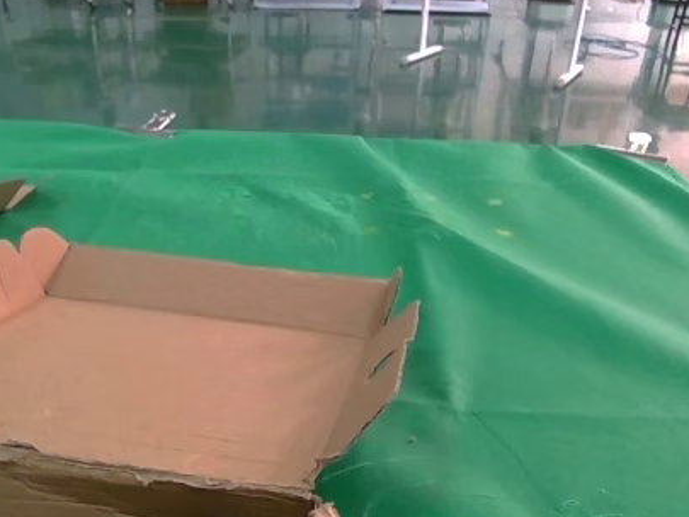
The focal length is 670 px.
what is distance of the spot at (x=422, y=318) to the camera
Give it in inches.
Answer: roughly 16.8 inches
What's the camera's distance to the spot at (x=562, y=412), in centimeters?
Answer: roughly 35.6 centimeters
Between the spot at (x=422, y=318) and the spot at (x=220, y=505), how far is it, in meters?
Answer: roughly 0.207 meters
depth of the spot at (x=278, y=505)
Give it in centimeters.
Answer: roughly 25.3 centimeters
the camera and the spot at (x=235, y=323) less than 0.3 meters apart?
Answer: no
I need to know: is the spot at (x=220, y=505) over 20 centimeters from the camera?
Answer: yes
